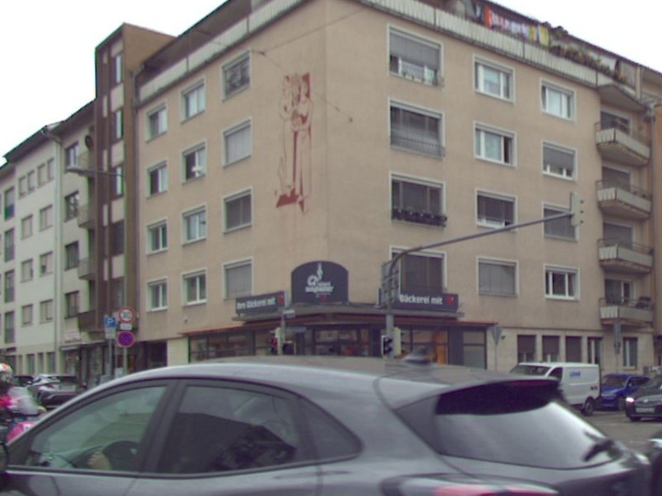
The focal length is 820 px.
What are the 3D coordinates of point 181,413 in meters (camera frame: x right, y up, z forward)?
(-6.85, -7.47, 38.74)

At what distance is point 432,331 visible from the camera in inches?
1223

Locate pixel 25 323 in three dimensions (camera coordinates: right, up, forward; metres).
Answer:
(-20.31, -5.11, 58.46)

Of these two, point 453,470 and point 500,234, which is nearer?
point 453,470

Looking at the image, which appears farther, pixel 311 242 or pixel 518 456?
pixel 311 242

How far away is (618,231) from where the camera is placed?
41.2m

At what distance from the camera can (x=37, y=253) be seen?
57027 mm

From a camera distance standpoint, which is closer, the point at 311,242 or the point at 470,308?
the point at 311,242

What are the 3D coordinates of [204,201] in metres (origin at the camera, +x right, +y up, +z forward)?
(-5.46, 1.90, 37.84)

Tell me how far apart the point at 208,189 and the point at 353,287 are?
33.5 ft

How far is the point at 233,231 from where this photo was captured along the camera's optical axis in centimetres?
3569

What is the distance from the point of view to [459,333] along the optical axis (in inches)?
1252

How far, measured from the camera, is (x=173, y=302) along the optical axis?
39.7 metres

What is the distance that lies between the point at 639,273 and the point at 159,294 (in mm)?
23910

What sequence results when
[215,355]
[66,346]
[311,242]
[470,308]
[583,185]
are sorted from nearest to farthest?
[311,242], [470,308], [215,355], [583,185], [66,346]

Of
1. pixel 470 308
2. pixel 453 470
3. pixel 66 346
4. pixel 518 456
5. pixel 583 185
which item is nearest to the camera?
pixel 453 470

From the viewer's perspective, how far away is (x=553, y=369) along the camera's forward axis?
1431 inches

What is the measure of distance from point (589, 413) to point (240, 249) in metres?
15.5

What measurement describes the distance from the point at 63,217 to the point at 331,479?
53.0 metres

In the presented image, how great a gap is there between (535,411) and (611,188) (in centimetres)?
1783

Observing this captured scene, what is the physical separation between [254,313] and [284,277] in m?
2.56

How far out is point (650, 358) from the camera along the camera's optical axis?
40.8 m

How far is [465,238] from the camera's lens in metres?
33.9
